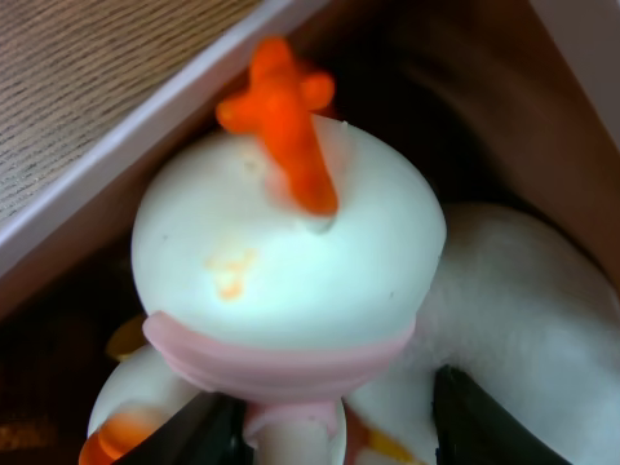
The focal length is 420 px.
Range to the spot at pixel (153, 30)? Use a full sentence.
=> The estimated depth of the spot at pixel (153, 30) from the camera is 12.8 cm.
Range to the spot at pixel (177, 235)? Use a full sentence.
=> The estimated depth of the spot at pixel (177, 235) from the camera is 7.5 cm.
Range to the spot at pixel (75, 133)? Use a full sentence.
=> The estimated depth of the spot at pixel (75, 133) from the camera is 13.5 cm.
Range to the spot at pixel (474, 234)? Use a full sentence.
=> The estimated depth of the spot at pixel (474, 234) from the camera is 9.8 cm.
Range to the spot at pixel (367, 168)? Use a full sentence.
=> The estimated depth of the spot at pixel (367, 168) from the camera is 7.5 cm.
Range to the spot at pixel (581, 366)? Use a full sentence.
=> The estimated depth of the spot at pixel (581, 366) from the camera is 8.4 cm.
